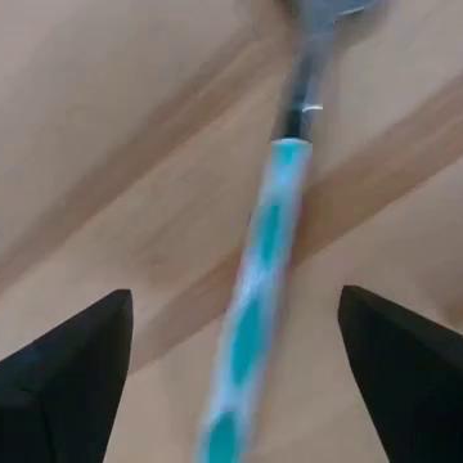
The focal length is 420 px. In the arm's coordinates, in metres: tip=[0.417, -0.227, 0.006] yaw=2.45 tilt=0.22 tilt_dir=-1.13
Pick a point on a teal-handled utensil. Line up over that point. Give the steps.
Teal-handled utensil: pixel (260, 283)
Spot straight below the gripper: (238, 299)
Gap right in the image ≈ 0.005 m
Gap up in the image ≈ 0.004 m
Image right, in the arm's axes = (cos(yaw), sin(yaw)) = (cos(2.45), sin(2.45)) = (-0.770, 0.638)
Image up, in the arm's axes = (-sin(yaw), cos(yaw)) = (-0.638, -0.770)
Move = gap right × image right + gap up × image up = 0.005 × (-0.770, 0.638) + 0.004 × (-0.638, -0.770) = (-0.006, 0.000) m
New position = tip + move = (0.417, -0.227) + (-0.006, 0.000) = (0.411, -0.227) m
Distance to move = √((-0.006)² + 0.000²) = 0.006 m
Already lined up (within 0.02 m)? 0.006 < 0.02, so yes
